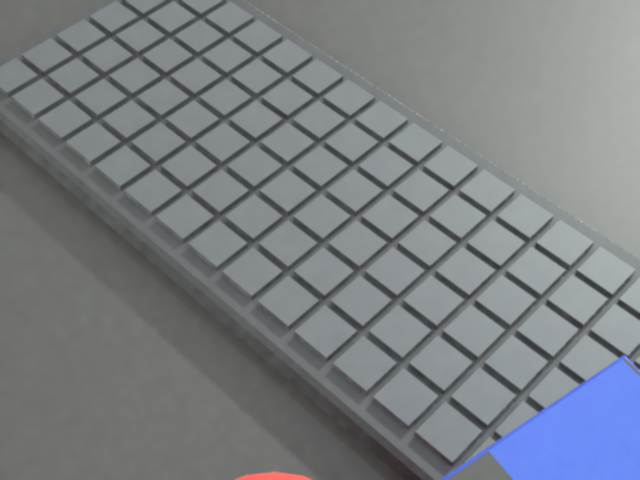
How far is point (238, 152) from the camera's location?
0.412 meters

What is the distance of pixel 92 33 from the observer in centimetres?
45.3

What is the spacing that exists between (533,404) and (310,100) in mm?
166

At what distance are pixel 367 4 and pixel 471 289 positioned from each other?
0.625ft

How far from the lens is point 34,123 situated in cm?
42.1

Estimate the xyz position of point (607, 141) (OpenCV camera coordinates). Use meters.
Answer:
(0.128, -0.044, 0.443)

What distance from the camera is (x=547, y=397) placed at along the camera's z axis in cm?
34.2

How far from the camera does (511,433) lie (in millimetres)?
170

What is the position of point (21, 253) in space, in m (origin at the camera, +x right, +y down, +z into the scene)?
(-0.119, 0.005, 0.396)

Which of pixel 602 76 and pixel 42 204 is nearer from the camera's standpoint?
pixel 42 204

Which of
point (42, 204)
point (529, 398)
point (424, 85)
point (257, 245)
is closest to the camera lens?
point (529, 398)

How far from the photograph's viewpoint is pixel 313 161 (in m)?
0.408

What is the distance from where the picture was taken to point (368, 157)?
0.410 metres

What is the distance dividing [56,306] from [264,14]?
17.6cm

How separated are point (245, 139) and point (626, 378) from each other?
0.856 ft

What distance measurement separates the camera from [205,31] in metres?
0.456

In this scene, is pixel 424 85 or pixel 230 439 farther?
pixel 424 85

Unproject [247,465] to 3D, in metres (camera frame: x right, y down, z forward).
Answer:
(-0.025, 0.078, 0.342)

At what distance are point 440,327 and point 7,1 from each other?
0.282m

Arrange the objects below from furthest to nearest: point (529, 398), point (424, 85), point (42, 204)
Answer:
point (424, 85)
point (42, 204)
point (529, 398)

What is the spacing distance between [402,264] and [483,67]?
5.50 inches

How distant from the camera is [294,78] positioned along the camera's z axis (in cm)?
43.9
